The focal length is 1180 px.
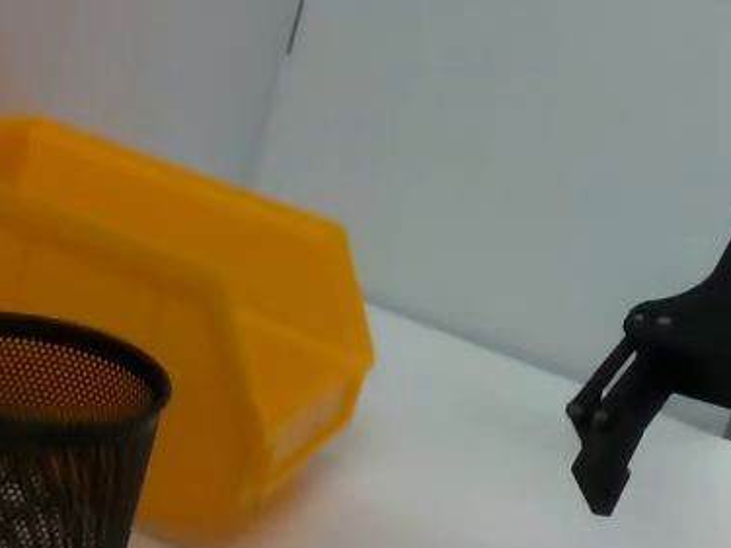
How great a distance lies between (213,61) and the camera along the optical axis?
80.2cm

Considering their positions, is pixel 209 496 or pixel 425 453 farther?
pixel 425 453

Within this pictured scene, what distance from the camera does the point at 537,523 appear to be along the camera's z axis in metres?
0.613

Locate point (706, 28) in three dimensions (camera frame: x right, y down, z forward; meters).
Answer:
(0.235, -0.170, 0.809)

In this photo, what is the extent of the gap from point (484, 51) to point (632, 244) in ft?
0.580

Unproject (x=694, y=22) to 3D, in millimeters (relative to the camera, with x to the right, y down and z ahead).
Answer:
(227, -174, 811)

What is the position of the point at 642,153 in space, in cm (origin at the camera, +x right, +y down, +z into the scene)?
(19.7, -8.6, 83.7)

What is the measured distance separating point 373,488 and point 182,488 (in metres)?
0.133

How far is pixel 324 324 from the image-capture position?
0.595 meters

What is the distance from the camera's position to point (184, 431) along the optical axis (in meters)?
0.485

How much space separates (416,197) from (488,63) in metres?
0.115

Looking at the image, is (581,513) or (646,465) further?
(646,465)

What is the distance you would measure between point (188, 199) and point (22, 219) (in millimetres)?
126

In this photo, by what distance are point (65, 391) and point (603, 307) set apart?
20.94 inches

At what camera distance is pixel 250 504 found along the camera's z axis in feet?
1.631

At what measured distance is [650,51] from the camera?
823 millimetres

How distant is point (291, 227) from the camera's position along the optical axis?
1.938 feet

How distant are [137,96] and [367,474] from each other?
0.279 metres

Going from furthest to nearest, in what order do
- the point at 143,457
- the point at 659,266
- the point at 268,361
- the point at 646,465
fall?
the point at 659,266, the point at 646,465, the point at 268,361, the point at 143,457

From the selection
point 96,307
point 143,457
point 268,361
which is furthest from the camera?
point 268,361

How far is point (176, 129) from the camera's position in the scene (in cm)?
79.3

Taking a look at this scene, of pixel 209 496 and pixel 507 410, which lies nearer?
pixel 209 496

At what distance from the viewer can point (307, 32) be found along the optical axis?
896mm
